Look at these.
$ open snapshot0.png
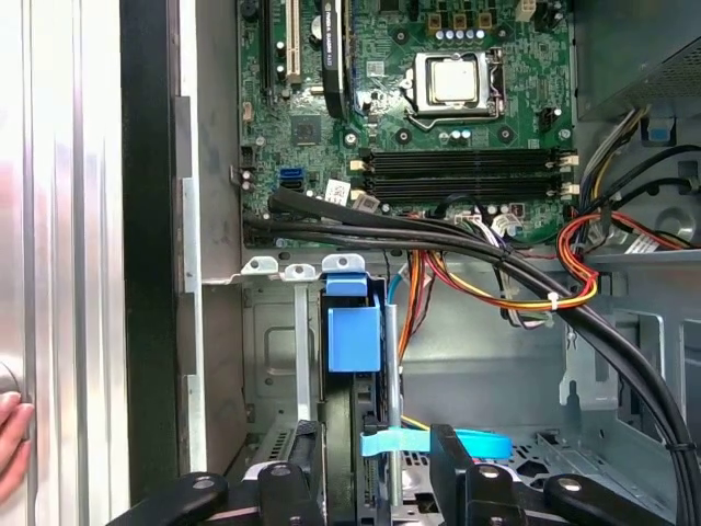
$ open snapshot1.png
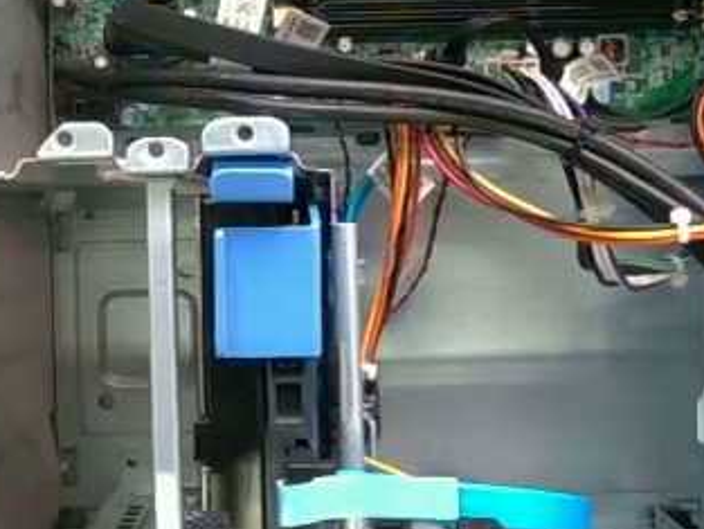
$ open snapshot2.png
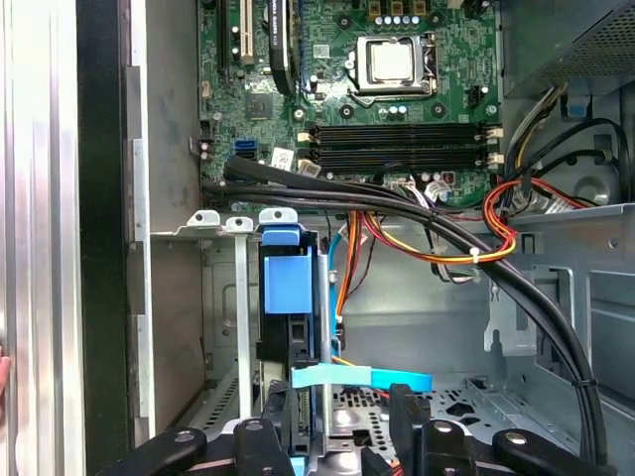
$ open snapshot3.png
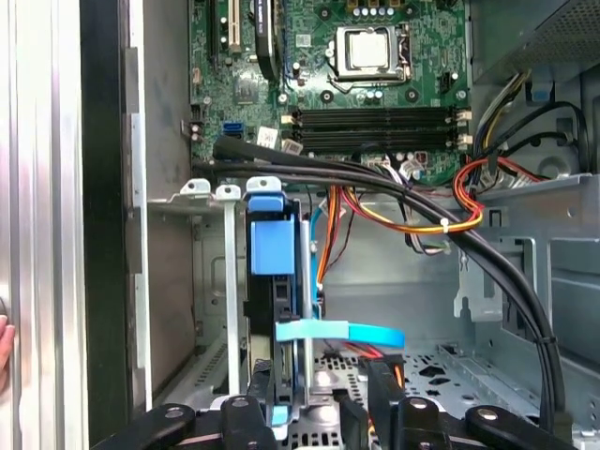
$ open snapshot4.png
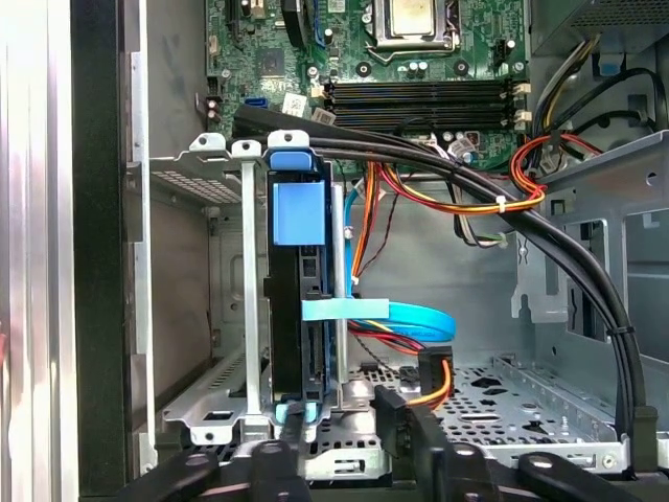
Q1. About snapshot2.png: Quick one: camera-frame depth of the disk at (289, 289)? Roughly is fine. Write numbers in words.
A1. One hundred seventy-eight millimetres.

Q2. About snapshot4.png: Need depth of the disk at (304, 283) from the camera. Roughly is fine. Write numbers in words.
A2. One hundred seventy-seven millimetres.

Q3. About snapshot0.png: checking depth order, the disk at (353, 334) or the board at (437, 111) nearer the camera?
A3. The disk.

